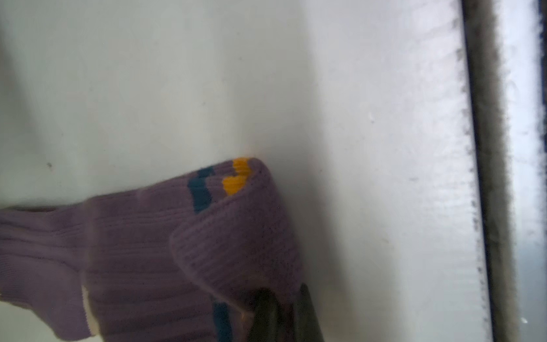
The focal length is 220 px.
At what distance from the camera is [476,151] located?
67 millimetres

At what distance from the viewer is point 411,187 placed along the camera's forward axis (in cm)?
7.4

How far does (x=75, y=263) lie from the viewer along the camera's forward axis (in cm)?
14.4

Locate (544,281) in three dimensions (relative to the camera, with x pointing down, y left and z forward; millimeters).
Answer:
(33, -88, 65)

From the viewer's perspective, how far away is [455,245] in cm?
7.3

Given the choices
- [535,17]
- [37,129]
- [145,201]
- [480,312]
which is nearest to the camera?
[535,17]

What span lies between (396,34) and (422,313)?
9.6cm

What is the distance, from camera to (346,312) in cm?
9.5

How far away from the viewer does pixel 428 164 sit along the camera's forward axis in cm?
7.1

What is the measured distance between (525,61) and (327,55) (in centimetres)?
5.5

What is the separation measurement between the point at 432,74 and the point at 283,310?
0.09 m

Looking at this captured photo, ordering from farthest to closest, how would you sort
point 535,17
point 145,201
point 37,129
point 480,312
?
point 37,129, point 145,201, point 480,312, point 535,17

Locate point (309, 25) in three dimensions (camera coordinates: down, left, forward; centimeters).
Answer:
(-4.7, -1.3, 7.5)

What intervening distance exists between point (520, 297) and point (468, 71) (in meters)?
0.07

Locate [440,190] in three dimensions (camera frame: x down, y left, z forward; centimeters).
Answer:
(0.6, -5.7, 7.1)

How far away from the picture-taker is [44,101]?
13.6 centimetres

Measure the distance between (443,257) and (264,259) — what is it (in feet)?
0.21

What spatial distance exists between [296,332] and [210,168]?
0.07m

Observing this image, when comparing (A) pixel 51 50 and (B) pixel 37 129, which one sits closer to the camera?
(A) pixel 51 50

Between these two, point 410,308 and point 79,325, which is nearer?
point 410,308

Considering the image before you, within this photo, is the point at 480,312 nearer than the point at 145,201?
Yes

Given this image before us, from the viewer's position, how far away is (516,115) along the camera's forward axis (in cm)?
5.9

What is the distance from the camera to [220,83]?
0.301 feet
